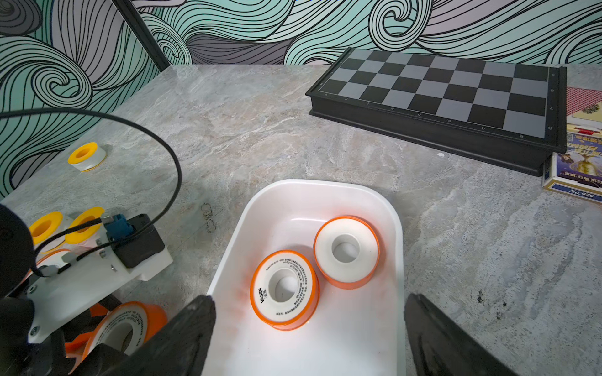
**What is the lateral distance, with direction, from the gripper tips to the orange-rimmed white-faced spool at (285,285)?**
left 24mm

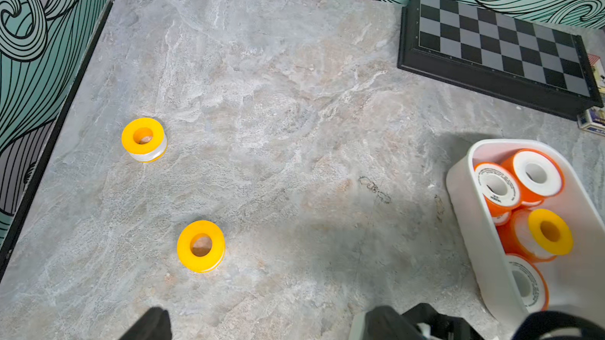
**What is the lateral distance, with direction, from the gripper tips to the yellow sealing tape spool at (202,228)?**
left 89mm

